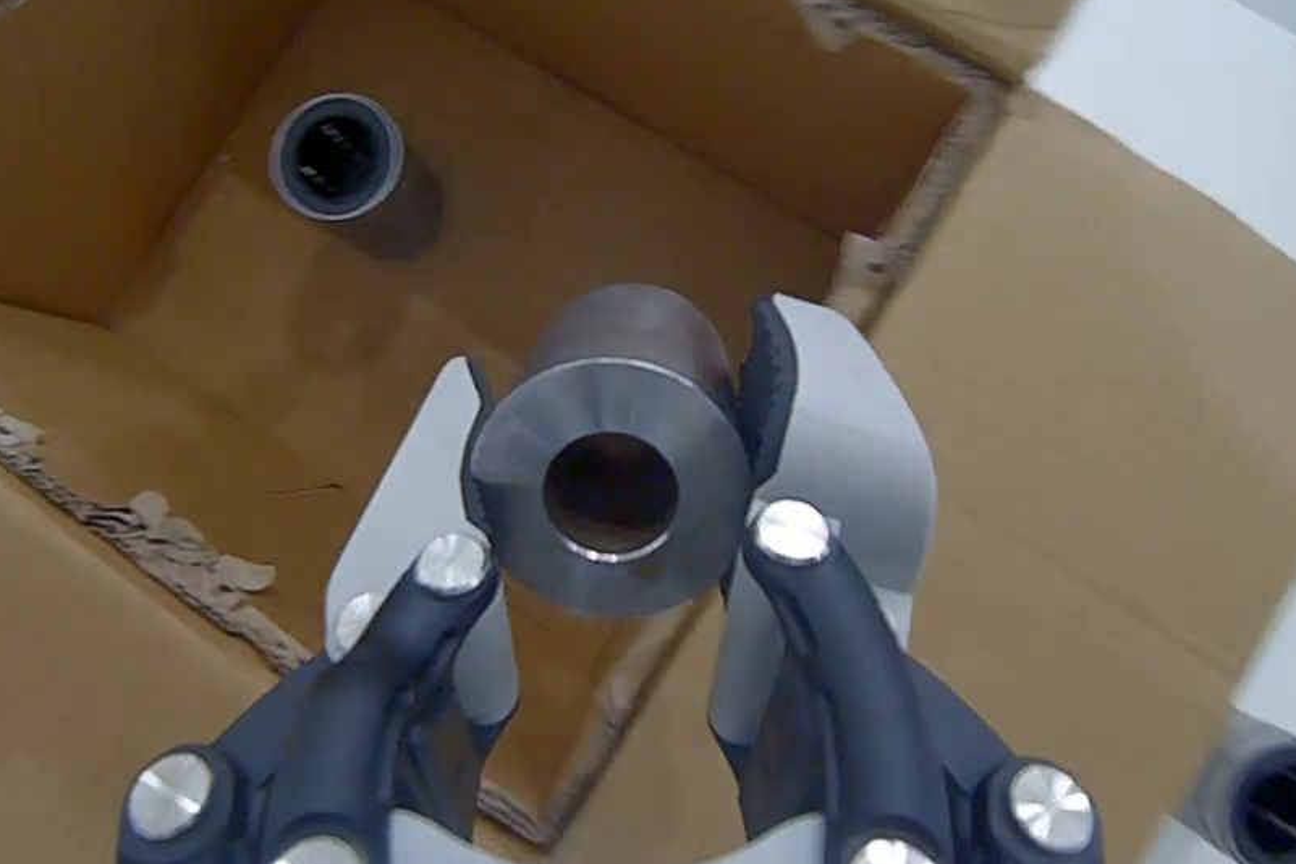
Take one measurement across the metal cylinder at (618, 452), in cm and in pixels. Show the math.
Real size ≈ 3.6 cm
Edges: (470, 480), (737, 430)
Size in the image = √((737 - 470)² + (480 - 430)²) = 272 px
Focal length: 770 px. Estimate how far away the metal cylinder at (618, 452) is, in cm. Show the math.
Depth = focal length · real size / size in the image = 770 · 3.6 / 272 = 10.2 cm
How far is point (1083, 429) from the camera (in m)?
0.188
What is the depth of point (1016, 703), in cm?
18.3
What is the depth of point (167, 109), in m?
0.331
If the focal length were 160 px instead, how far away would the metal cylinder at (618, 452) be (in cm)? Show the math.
Depth = focal length · real size / size in the image = 160 · 3.6 / 272 = 2.1 cm
